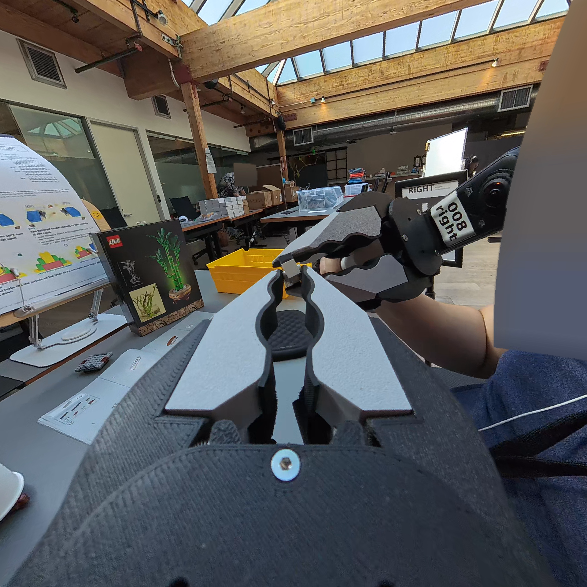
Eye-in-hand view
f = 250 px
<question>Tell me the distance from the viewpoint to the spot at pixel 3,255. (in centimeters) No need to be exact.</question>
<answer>50 cm</answer>
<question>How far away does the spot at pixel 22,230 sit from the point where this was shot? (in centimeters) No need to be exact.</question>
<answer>53 cm</answer>
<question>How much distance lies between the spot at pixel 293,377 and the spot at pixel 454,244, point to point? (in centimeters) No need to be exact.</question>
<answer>33 cm</answer>
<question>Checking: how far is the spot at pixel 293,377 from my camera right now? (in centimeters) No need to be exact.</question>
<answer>44 cm</answer>
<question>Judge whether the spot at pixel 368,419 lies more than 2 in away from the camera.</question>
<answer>yep</answer>
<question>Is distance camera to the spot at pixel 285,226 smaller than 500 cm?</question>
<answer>yep</answer>
